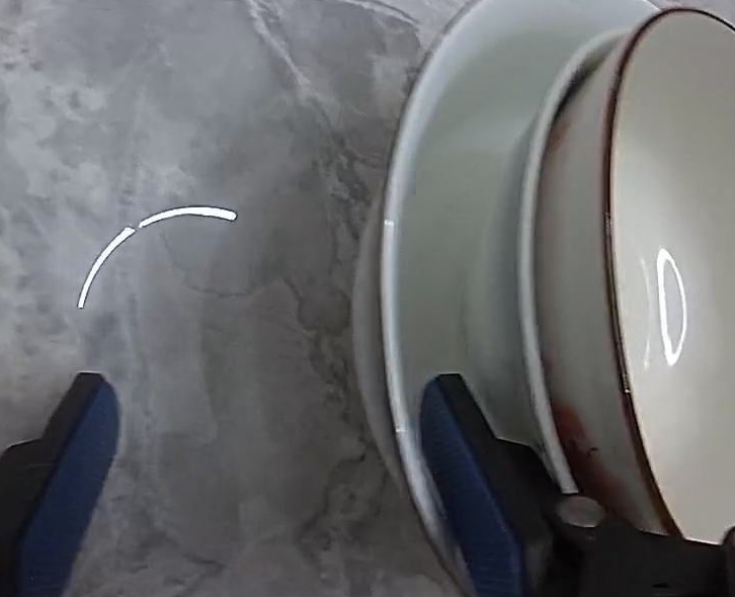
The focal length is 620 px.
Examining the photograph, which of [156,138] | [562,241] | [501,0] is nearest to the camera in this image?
[562,241]

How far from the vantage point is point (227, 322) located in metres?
0.144

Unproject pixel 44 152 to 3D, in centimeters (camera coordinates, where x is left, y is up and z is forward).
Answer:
(7.3, 3.3, 12.6)

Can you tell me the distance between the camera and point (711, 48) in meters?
0.118

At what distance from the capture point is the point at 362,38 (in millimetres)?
170

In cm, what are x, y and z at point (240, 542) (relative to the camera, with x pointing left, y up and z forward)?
(2.8, -5.9, 14.0)

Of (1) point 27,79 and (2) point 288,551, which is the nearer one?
(1) point 27,79

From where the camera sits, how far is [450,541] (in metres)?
0.094

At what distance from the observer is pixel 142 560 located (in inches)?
5.07

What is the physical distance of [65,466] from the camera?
0.084 meters

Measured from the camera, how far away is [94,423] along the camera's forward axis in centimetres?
9.9

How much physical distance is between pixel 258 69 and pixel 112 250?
0.201 feet

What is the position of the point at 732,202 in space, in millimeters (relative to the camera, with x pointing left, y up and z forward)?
(-94, 21, 139)

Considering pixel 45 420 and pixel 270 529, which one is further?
pixel 270 529

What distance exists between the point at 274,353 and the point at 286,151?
51 millimetres

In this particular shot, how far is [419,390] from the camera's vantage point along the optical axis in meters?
0.102

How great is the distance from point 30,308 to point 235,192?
56 mm

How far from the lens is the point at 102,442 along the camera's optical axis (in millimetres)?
103

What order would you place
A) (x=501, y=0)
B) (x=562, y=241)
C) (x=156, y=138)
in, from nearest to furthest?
(x=562, y=241)
(x=501, y=0)
(x=156, y=138)

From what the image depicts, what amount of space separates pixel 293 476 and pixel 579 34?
12.6cm

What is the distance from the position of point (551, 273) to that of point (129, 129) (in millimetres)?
102

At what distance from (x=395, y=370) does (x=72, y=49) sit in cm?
11.0

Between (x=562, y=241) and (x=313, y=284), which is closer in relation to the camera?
(x=562, y=241)
